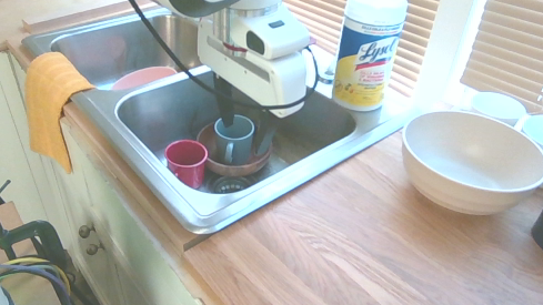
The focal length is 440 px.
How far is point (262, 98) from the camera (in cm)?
56.1
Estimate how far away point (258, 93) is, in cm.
56.6
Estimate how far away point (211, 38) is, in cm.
62.0
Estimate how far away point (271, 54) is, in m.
0.494
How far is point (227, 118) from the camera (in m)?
0.687
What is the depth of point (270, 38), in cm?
49.8
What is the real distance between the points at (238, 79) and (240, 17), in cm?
10.3
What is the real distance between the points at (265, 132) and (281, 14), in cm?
16.2
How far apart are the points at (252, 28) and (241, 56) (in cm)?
6.8
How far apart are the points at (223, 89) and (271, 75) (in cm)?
13.6
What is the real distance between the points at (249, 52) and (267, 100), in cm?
6.5
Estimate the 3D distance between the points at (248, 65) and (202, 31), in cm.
10.5
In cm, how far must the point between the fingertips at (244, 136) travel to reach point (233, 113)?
4.5
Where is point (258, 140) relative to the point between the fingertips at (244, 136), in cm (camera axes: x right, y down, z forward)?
1.6, 0.5, -5.0
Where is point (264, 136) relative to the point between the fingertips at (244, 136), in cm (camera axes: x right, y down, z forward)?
2.5, 0.0, -5.9
